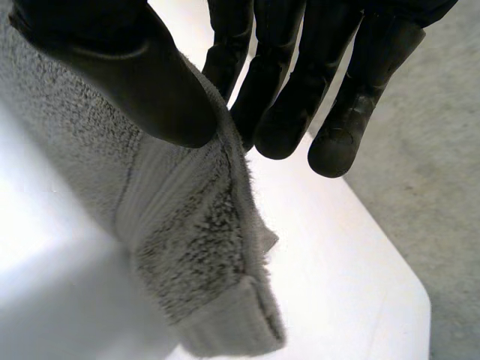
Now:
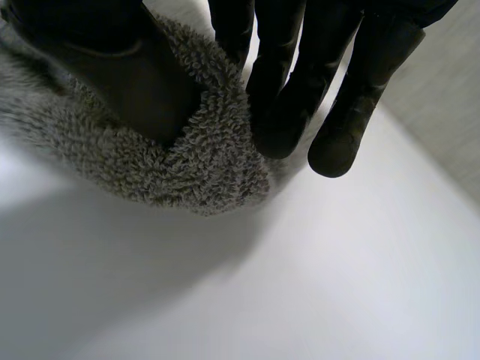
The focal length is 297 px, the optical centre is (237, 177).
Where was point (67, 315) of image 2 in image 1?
[107, 318]
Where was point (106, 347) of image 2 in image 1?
[125, 337]
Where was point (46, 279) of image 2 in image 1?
[97, 299]
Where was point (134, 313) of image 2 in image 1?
[140, 320]
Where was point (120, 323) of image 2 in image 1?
[133, 325]
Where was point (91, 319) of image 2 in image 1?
[118, 321]
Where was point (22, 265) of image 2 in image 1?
[86, 291]
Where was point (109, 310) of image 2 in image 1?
[127, 317]
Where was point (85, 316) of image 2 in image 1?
[116, 320]
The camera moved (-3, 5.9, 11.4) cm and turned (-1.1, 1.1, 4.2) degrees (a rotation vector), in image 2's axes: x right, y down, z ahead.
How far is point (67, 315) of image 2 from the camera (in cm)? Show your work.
Same point in image 1: (107, 318)
Lens distortion: small
Without the rotation = (107, 318) rotated by (1.1, -1.1, -4.2) degrees = (112, 322)
Parallax in x = 112 - 67 = 45 px
Pixels from centre = 112 - 237 = -125 px
Depth = (focal length * move right - pixels from centre * move ahead) / parallax = (297 * (-3) - (-125) * 11.4) / 45 = (-891 - (-1425)) / 45 = 534 / 45 = 11.9 cm
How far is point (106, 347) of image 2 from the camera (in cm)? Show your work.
Same point in image 1: (125, 337)
Lens distortion: small
Without the rotation = (125, 337) rotated by (1.1, -1.1, -4.2) degrees = (131, 339)
Parallax in x = 131 - 106 = 25 px
Pixels from centre = 131 - 237 = -106 px
Depth = (focal length * move right - pixels from centre * move ahead) / parallax = (297 * (-3) - (-106) * 11.4) / 25 = (-891 - (-1208.4)) / 25 = 317.4 / 25 = 12.7 cm
